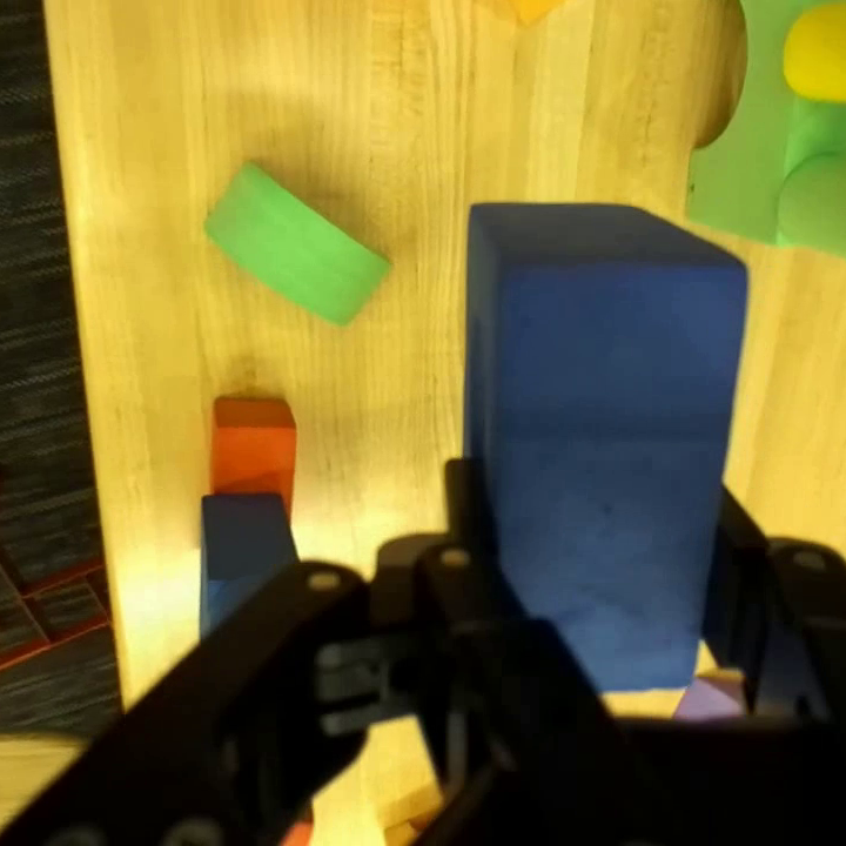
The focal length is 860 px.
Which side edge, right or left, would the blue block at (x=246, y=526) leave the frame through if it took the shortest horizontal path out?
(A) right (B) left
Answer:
(B) left
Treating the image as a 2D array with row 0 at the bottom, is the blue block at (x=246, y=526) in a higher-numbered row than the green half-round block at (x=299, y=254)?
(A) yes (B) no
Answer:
(B) no
